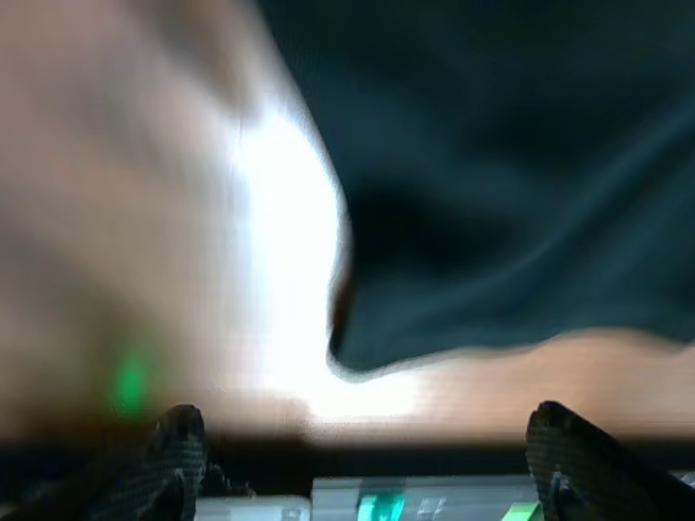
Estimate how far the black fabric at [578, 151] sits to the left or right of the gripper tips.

Right 7 centimetres.

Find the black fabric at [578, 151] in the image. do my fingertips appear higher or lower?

Lower.

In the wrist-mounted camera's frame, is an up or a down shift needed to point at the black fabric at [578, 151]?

Up.

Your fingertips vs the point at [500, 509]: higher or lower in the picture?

Higher.

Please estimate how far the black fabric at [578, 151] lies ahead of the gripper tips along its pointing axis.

7 centimetres.

